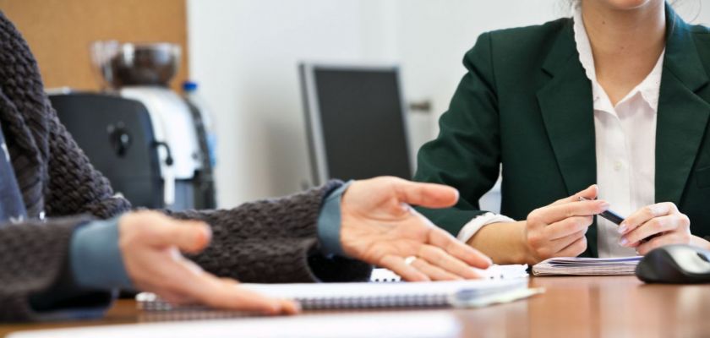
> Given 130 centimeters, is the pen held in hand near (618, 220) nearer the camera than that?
Nope.
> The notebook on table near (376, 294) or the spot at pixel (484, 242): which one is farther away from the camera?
The spot at pixel (484, 242).
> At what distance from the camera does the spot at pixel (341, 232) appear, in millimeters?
About 1302 millimeters.
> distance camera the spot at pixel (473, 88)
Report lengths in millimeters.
About 2009 millimeters.
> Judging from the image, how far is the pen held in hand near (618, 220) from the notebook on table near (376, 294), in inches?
About 21.3 inches.
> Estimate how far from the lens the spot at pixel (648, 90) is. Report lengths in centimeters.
About 193.9 centimeters.
